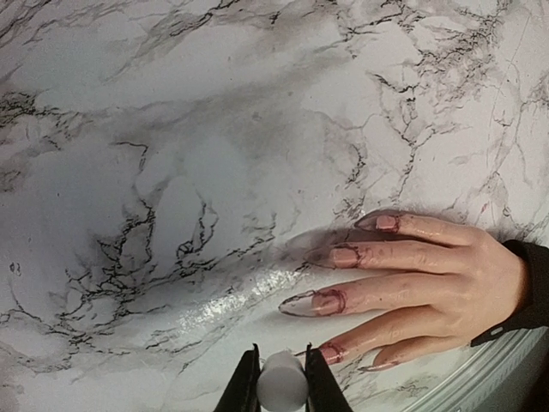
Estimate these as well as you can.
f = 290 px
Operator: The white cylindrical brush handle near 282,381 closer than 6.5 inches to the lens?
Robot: Yep
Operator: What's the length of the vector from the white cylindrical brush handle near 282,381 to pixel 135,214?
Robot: 3.5 inches
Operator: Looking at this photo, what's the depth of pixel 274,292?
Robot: 5.4 inches
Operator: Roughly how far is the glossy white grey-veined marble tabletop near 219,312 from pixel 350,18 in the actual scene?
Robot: 6.4 inches
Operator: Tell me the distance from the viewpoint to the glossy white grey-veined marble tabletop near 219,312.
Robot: 5.2 inches
